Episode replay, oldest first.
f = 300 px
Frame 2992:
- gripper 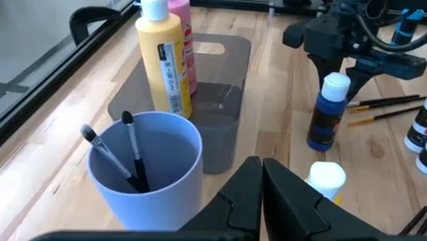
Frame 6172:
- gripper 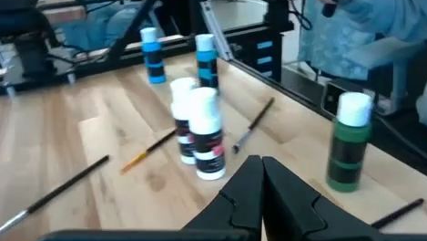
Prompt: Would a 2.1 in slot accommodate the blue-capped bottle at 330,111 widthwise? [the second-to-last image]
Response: Yes

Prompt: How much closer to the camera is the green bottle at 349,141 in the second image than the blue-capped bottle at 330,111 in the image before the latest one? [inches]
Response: 2.6 in

